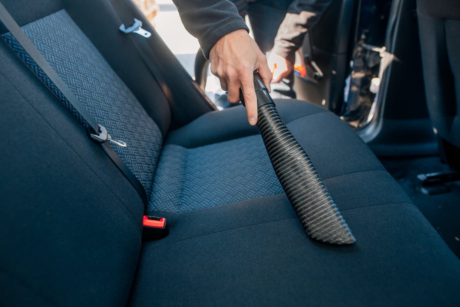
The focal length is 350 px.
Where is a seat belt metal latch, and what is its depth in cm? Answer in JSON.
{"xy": [105, 137], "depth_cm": 60.7}
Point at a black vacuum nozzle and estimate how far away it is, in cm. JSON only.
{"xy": [298, 175], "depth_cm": 57.7}
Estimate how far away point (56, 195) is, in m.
0.480
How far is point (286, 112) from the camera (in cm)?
90.1
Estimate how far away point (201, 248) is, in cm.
58.4
